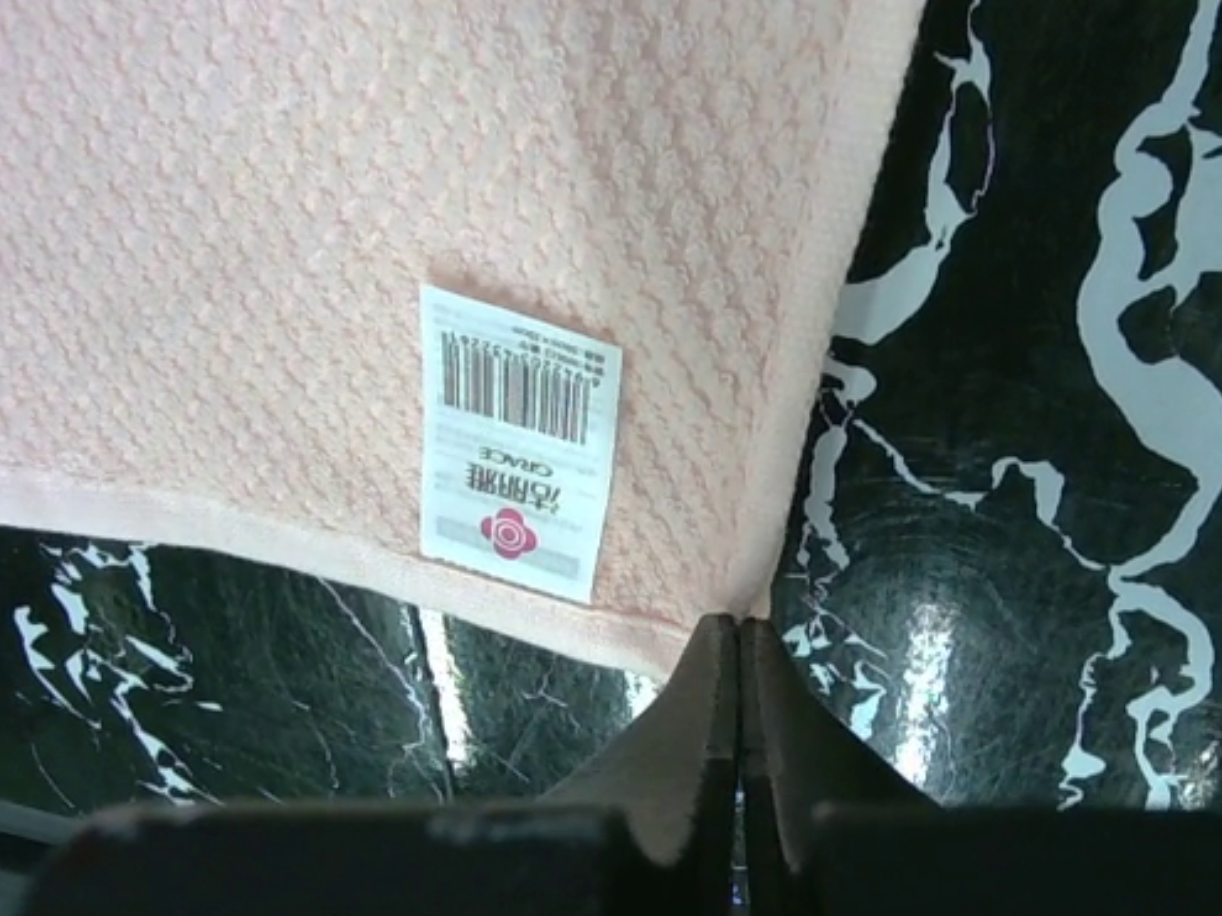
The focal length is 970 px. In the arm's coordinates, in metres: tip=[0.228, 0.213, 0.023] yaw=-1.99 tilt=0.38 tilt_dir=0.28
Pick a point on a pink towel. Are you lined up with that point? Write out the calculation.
Pink towel: at (238, 129)
Where the gripper would land: (751, 611)
Offset right in the image ≈ -0.073 m
Offset up in the image ≈ 0.070 m
Image right, in the arm's axes = (cos(yaw), sin(yaw)) = (cos(-1.99), sin(-1.99)) = (-0.407, -0.913)
Image up, in the arm's axes = (-sin(yaw), cos(yaw)) = (0.913, -0.407)
Move = offset right * image right + offset up * image up = -0.073 * (-0.407, -0.913) + 0.070 * (0.913, -0.407) = (0.094, 0.038) m
New position = tip + move = (0.228, 0.213) + (0.094, 0.038) = (0.322, 0.251) m
Length of the move = sqrt(0.094^2 + 0.038^2) = 0.101 m
Lined up (within 0.02 m)? 0.101 >= 0.02, so no
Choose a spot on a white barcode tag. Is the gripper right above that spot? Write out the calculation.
White barcode tag: at (519, 388)
Where the gripper would land: (751, 611)
Offset right in the image ≈ -0.036 m
Offset up in the image ≈ 0.036 m
Image right, in the arm's axes = (cos(yaw), sin(yaw)) = (cos(-1.99), sin(-1.99)) = (-0.407, -0.913)
Image up, in the arm's axes = (-sin(yaw), cos(yaw)) = (0.913, -0.407)
Move = offset right * image right + offset up * image up = -0.036 * (-0.407, -0.913) + 0.036 * (0.913, -0.407) = (0.048, 0.018) m
New position = tip + move = (0.228, 0.213) + (0.048, 0.018) = (0.276, 0.231) m
Length of the move = sqrt(0.048^2 + 0.018^2) = 0.051 m
Lined up (within 0.02 m)? 0.051 >= 0.02, so no
